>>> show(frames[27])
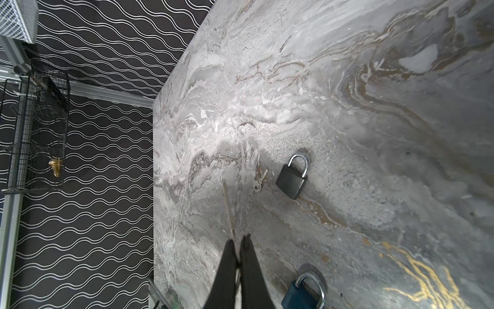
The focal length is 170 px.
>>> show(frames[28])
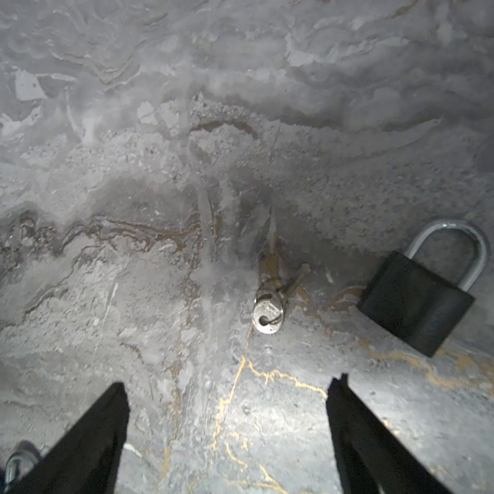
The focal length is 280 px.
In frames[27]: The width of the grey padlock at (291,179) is 31 millimeters.
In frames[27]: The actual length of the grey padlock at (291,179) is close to 49 millimeters.
